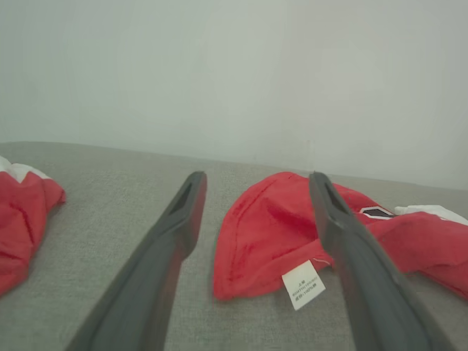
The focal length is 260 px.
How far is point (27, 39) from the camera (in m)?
0.461
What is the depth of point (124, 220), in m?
0.259
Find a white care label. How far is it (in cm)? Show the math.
Pixel: (304, 286)
Edge pixels: (293, 269), (311, 300)
Apparent span = √((311 − 293)² + (300 − 269)²) = 36 px
Physical span ≈ 2.6 cm
Distance from the camera = focal length × physical span / apparent span = 260 × 2.6 / 36 = 18.8 cm
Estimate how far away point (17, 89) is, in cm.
49.7
